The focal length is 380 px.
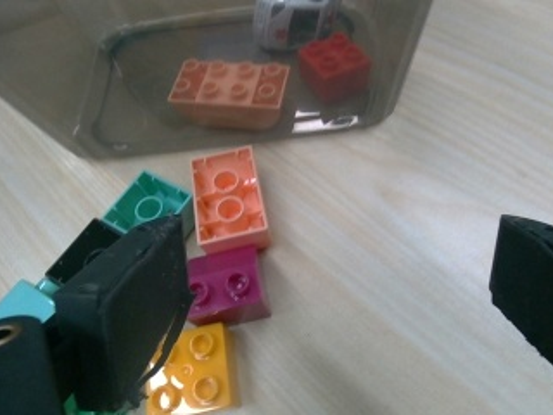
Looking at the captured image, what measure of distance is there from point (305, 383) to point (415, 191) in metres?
0.110

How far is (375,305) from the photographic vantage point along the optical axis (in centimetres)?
16.9

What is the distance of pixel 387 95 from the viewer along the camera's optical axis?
195 mm

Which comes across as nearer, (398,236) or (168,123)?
(398,236)

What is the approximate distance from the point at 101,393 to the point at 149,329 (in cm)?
1.3

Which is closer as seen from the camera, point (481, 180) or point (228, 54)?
point (481, 180)

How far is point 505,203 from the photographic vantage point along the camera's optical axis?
18.5 cm

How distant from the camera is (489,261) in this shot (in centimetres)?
17.2

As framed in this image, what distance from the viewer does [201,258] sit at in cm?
17.6

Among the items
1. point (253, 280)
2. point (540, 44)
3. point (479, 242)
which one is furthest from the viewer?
point (540, 44)

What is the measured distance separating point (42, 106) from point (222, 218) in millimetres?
101

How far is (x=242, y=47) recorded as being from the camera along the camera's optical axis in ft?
0.843

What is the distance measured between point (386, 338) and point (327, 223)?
0.202 ft

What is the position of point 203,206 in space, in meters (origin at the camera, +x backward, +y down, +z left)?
(-0.183, 0.000, 0.035)

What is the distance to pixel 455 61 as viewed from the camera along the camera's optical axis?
236 mm

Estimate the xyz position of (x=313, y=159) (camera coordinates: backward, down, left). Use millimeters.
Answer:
(-211, -27, -21)

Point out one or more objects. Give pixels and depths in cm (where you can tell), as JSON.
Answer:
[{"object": "small white toy", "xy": [294, 23], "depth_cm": 21.7}, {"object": "magenta brick", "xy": [228, 286], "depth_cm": 14.9}, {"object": "peach brick", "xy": [228, 90], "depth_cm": 20.8}, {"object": "red brick", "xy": [334, 64]}, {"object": "orange brick", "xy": [228, 197], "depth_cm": 18.0}]

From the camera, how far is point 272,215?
0.198 metres
